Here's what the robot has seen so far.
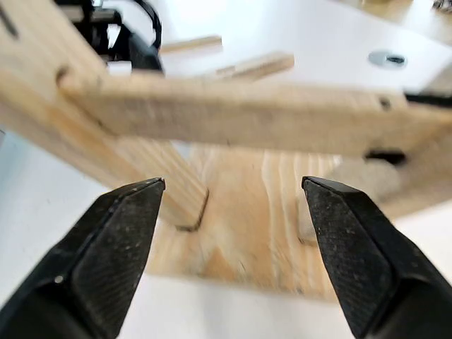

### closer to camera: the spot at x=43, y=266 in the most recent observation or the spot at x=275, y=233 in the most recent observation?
spot at x=43, y=266 in the most recent observation

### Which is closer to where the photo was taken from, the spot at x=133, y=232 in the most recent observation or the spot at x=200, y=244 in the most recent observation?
spot at x=133, y=232 in the most recent observation

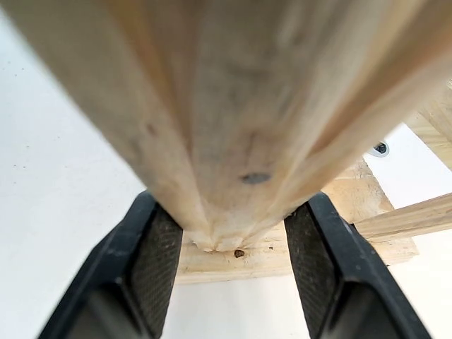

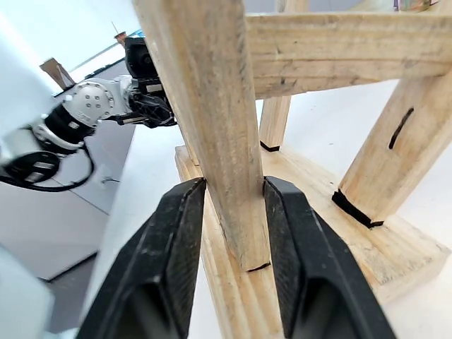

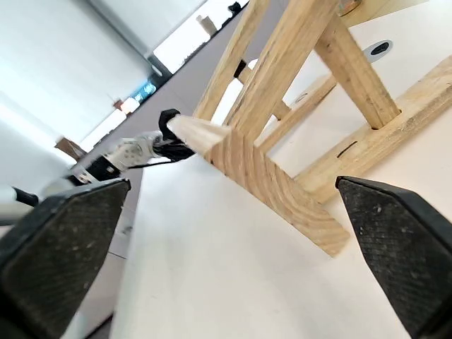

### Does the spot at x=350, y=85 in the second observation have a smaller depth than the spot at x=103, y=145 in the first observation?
Yep.

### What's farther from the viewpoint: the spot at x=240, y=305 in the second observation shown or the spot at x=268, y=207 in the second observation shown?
spot at x=240, y=305 in the second observation shown

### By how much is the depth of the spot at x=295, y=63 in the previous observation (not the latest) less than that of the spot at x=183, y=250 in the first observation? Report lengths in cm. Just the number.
10

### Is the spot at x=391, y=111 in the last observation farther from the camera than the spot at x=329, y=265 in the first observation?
Yep.

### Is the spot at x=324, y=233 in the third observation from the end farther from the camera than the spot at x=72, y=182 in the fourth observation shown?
Nope.

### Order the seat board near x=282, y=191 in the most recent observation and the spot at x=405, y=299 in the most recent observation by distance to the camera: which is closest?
spot at x=405, y=299 in the most recent observation

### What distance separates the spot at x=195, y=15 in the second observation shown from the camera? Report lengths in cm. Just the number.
3

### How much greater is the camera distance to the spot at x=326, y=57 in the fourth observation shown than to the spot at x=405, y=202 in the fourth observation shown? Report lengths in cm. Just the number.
11

